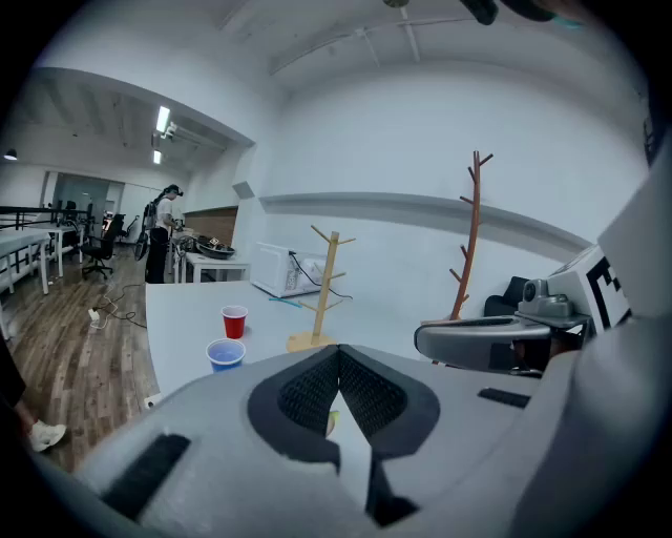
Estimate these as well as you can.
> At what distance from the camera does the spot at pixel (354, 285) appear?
Roughly 46.5in.
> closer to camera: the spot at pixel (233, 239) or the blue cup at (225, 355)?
Pretty sure it's the blue cup at (225, 355).
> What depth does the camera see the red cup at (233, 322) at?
The depth is 14.3in.
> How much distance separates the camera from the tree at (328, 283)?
Close to 16.4in.
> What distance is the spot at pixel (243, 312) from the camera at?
16.1in from the camera.
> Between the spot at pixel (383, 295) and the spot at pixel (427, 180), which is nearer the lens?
Looks like the spot at pixel (427, 180).
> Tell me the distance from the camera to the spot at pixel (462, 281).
About 24.6in from the camera.
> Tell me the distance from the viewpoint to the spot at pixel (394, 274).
Approximately 41.0in.
